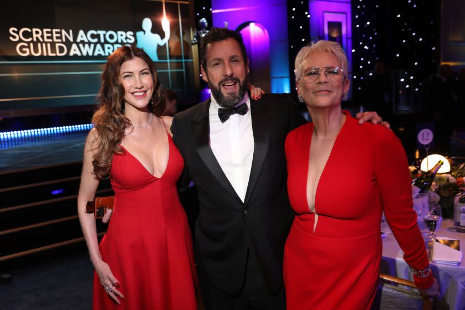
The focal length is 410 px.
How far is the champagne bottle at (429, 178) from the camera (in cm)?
253.5
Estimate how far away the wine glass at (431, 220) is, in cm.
212.9
